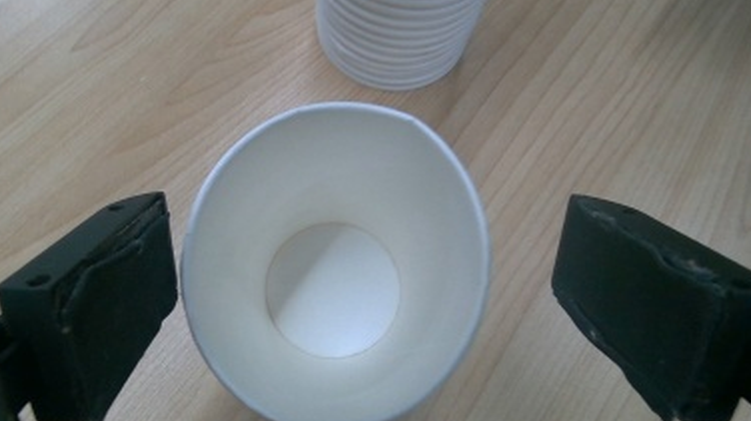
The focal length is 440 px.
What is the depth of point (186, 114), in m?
0.195
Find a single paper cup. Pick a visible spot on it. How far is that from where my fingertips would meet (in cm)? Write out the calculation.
Where the fingertips would meet: pixel (376, 227), depth ~ 11.2 cm
Single paper cup: pixel (334, 280), depth ~ 17.5 cm
Forward = object depth - fingertip depth = 17.5 - 11.2 = 6.3 cm
Right of the fingertips ~ -1.1 cm
Down from the fingertips ~ 2.2 cm
Total distance = sqrt(forward**2 + right**2 + down**2) = sqrt(6.3**2 + (-1.1)**2 + 2.2**2) = 6.8 cm
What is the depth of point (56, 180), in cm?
18.5
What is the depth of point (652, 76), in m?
0.204
